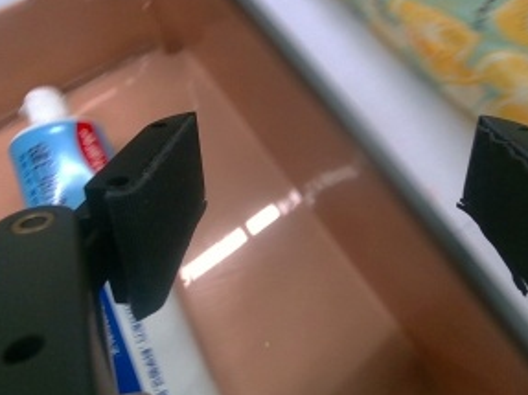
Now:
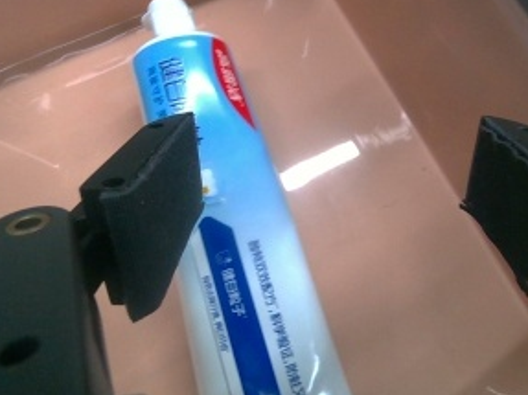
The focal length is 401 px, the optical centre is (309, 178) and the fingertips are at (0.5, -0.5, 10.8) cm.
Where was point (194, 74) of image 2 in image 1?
[60, 154]
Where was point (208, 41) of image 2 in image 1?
[73, 125]
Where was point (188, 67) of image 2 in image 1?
[55, 149]
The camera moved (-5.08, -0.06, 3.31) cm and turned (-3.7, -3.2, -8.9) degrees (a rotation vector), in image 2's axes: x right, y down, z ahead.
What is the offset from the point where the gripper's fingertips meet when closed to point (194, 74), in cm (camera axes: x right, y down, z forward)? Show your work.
Match in image 1: (60, 154)
Lens distortion: small
Corrected for the turn = (60, 154) rotated by (3.7, 3.2, 8.9) degrees = (96, 93)
Shift in x = 96 - 194 = -98 px
Pixels from centre = 96 - 309 = -213 px
Depth = (focal length * move right - pixels from centre * move ahead) / shift = (401 * (-5.08) - (-213) * 3.31) / (-98) = (-2037.08 - (-705.03)) / (-98) = -1332.05 / (-98) = 13.6 cm
Right of the camera = (x - centre x) * depth / focal length = (194 - 309) * 13.6 / 401 = -3.9 cm
Down from the camera = (y - centre y) * depth / focal length = (74 - 178) * 13.6 / 401 = -3.5 cm
Offset = (right, down, depth) - fingertips = (-3.9, -3.5, 13.6) - (0.5, -0.5, 10.8) = (-4.4, -3.0, 2.8) cm
Is that point where the fingertips would close? no
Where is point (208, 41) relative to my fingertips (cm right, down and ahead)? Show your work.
Match in image 1: (73, 125)
Lens distortion: small
Corrected for the turn = (73, 125) rotated by (3.7, 3.2, 8.9) degrees = (112, 67)
Shift in x = 112 - 208 = -96 px
Pixels from centre = 112 - 309 = -197 px
Depth = (focal length * move right - pixels from centre * move ahead) / shift = (401 * (-5.08) - (-197) * 3.31) / (-96) = (-2037.08 - (-652.07)) / (-96) = -1385.01 / (-96) = 14.4 cm
Right of the camera = (x - centre x) * depth / focal length = (208 - 309) * 14.4 / 401 = -3.6 cm
Down from the camera = (y - centre y) * depth / focal length = (41 - 178) * 14.4 / 401 = -4.9 cm
Offset = (right, down, depth) - fingertips = (-3.6, -4.9, 14.4) - (0.5, -0.5, 10.8) = (-4.1, -4.4, 3.6) cm
Is that point where the fingertips would close? no
